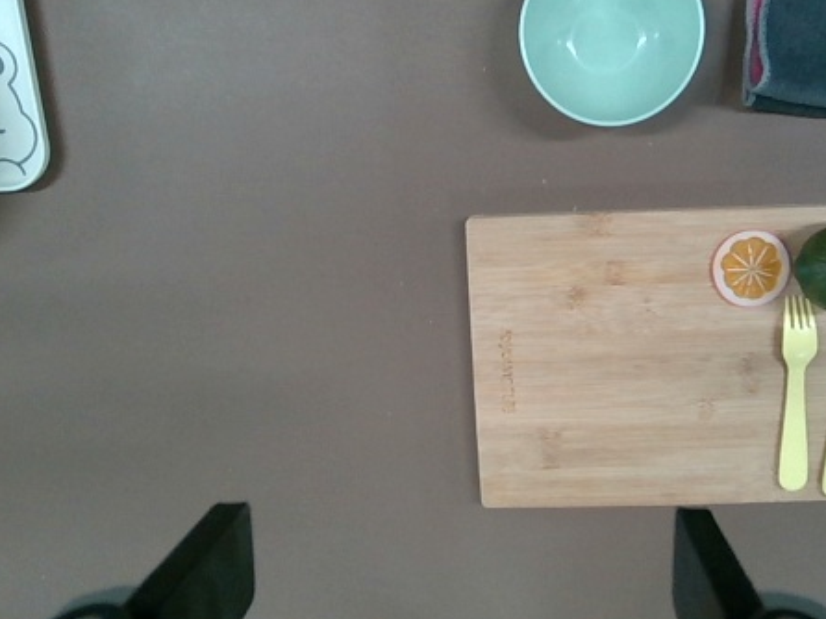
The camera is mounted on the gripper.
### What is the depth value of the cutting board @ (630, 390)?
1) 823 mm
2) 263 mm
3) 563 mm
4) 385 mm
3) 563 mm

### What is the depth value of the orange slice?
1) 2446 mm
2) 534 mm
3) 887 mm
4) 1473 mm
2) 534 mm

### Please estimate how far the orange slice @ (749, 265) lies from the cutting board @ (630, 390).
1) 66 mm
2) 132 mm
2) 132 mm

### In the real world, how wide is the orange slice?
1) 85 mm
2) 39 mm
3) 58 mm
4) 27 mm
3) 58 mm

